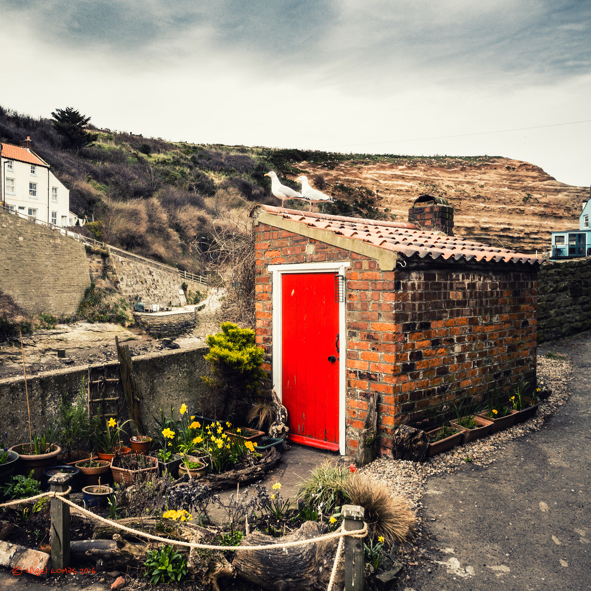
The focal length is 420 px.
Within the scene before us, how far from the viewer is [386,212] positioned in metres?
47.1

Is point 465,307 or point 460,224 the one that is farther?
point 460,224

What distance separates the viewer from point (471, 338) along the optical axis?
6.20 m

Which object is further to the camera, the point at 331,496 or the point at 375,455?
the point at 375,455

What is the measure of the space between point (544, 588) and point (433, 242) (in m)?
4.59

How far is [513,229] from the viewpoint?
4397cm

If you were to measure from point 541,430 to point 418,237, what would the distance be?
348cm

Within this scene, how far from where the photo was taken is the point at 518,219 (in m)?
44.9

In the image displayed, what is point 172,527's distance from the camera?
10.7 feet

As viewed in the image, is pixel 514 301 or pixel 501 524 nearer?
pixel 501 524

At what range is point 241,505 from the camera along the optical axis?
11.9 ft

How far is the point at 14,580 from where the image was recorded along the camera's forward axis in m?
3.22

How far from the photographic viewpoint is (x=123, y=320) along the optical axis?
27.4 m

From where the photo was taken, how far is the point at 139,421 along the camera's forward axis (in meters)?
5.70

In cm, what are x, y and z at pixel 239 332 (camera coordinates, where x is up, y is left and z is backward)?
(-55, 82, -621)

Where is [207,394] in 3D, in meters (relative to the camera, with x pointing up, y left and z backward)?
(-1.54, 1.37, -6.60)

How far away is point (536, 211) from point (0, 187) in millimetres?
49418

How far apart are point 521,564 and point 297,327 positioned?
3780 mm

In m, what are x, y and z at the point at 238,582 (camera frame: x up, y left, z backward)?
(-2.15, 0.42, -3.17)

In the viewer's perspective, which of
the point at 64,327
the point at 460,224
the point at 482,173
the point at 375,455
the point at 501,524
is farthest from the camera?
the point at 482,173

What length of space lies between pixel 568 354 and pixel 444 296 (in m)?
7.79

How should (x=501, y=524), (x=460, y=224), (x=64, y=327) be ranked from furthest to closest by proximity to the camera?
(x=460, y=224)
(x=64, y=327)
(x=501, y=524)

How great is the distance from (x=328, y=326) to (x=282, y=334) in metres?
0.95
